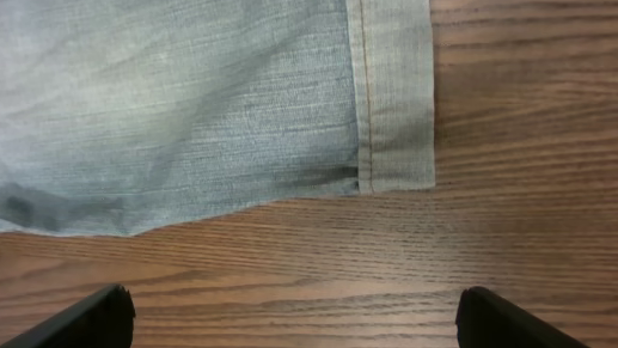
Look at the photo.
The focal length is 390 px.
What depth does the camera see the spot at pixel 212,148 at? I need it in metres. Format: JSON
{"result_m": 0.216}
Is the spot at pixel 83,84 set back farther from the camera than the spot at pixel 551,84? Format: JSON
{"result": true}
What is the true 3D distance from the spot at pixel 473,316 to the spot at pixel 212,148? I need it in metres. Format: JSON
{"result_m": 0.163}
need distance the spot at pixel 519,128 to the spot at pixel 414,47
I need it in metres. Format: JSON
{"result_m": 0.059}
